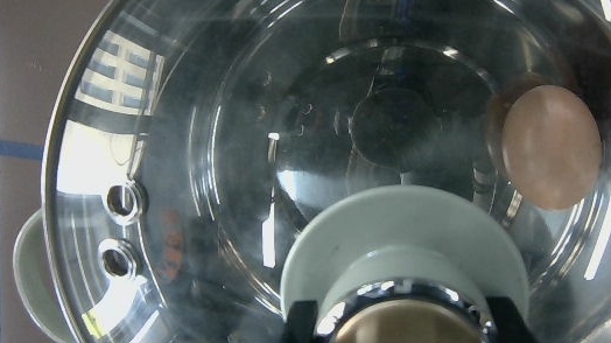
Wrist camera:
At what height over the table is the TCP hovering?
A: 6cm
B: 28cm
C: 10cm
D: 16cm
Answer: D
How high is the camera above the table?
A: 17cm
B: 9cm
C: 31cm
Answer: C
